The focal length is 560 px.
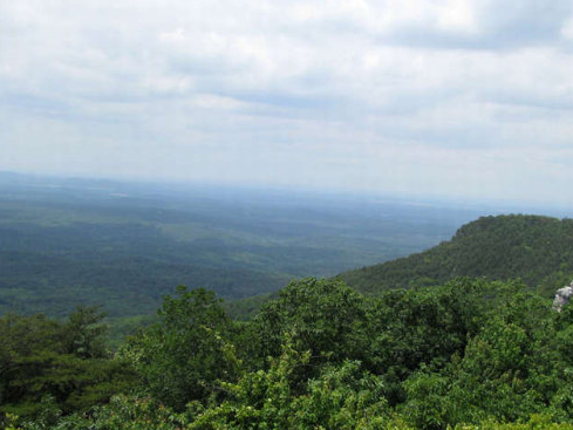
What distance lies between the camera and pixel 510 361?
51.2ft

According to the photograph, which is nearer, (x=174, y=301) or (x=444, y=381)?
(x=444, y=381)

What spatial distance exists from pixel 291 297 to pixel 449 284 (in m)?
6.42

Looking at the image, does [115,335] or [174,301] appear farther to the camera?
[115,335]

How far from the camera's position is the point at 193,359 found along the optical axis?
1778 cm

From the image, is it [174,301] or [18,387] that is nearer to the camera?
[174,301]

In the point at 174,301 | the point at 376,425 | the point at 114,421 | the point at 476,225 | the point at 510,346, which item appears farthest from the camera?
the point at 476,225

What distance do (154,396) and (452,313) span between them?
10.7 metres

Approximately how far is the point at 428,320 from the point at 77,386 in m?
14.6

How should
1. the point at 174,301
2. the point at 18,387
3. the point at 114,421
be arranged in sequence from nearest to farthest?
the point at 114,421, the point at 174,301, the point at 18,387

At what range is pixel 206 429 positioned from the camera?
12514 mm

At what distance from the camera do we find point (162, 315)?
1923 cm

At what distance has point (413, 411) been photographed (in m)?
11.0

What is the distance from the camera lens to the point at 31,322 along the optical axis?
2962cm

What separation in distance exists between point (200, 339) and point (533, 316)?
1265cm

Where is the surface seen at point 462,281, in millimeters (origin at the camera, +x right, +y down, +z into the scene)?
(6762, 2591, 20919)

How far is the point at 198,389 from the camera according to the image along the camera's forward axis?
17.7 meters

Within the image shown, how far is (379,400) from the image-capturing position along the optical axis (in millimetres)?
14281

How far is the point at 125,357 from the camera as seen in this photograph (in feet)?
86.9

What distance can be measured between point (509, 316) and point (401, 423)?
37.2ft

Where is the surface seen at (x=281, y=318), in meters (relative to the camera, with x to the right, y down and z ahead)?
(-0.14, 3.47, 18.50)

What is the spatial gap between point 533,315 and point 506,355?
21.2 ft

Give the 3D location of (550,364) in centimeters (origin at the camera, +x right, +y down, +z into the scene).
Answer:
(799, 456, 1620)
